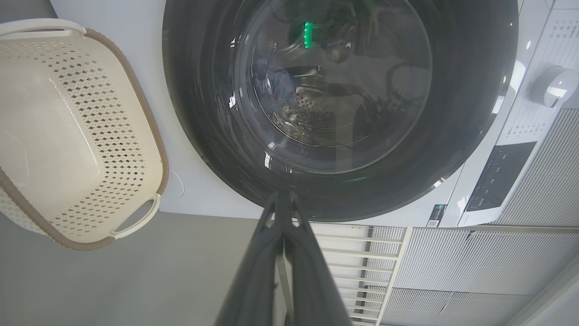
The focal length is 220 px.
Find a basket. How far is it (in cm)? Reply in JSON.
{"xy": [83, 157], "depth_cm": 41.7}
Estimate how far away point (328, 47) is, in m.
0.34
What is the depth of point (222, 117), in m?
0.35
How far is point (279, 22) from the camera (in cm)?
32.0
